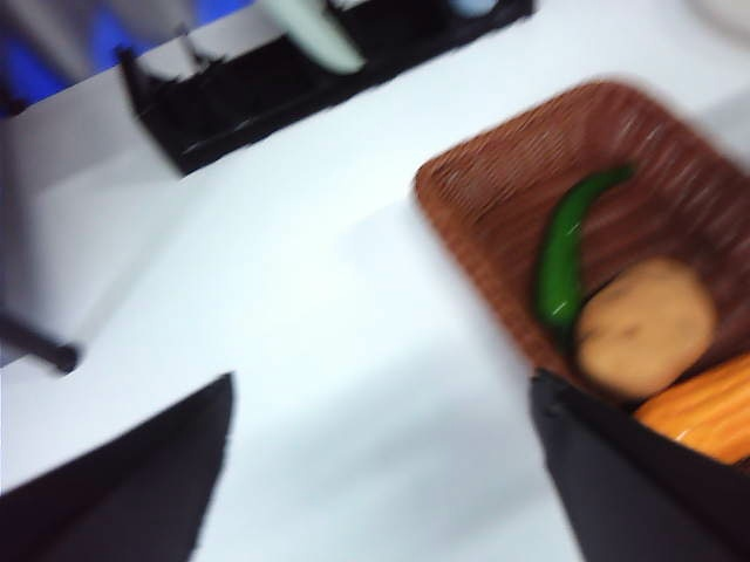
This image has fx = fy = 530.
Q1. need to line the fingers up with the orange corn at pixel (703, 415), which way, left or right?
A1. Should be right.

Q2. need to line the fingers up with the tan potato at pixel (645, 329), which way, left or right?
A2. Should be right.

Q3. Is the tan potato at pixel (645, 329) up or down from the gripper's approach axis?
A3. You'd move down.

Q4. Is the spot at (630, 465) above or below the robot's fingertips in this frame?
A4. The spot at (630, 465) appears below the robot's fingertips in the frame.

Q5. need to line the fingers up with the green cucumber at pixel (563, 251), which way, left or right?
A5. Should be right.

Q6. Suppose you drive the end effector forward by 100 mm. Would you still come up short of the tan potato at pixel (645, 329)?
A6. yes

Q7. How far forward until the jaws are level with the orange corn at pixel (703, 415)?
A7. I'd say 12.2 cm.

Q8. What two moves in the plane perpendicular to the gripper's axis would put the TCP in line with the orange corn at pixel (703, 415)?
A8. Shift 16.7 cm right and 9.1 cm down.

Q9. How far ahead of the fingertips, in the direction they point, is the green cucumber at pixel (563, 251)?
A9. Estimated 24.0 cm.

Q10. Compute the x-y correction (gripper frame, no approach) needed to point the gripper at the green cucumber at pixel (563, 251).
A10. Go 12.5 cm right and 3.8 cm down.

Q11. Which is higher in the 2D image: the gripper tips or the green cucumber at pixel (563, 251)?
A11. In the 2D image, the green cucumber at pixel (563, 251) appears higher than the gripper tips.

